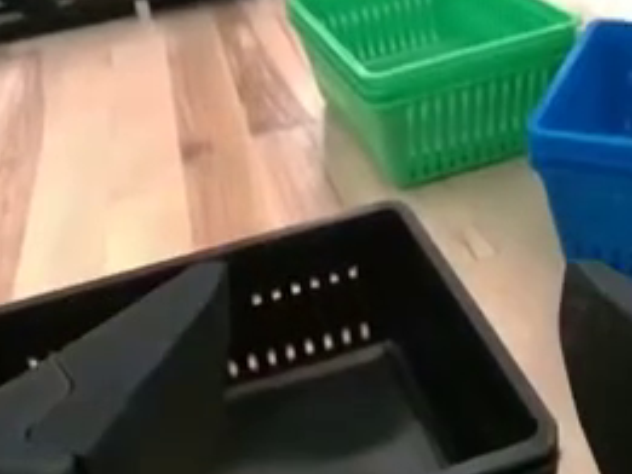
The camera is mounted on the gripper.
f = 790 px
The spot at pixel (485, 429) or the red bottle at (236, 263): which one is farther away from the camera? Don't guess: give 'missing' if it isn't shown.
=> missing
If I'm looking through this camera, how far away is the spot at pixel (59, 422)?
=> The spot at pixel (59, 422) sits about 6.3 cm away.
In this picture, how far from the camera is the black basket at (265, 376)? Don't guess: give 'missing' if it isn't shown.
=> Approximately 30.1 cm.
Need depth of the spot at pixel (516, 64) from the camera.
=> Depth: 38.0 cm.
